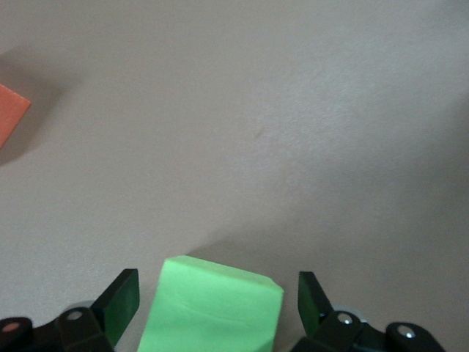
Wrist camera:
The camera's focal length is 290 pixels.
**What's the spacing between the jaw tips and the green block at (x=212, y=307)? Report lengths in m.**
The fingertips are 0.031 m from the green block at (x=212, y=307).

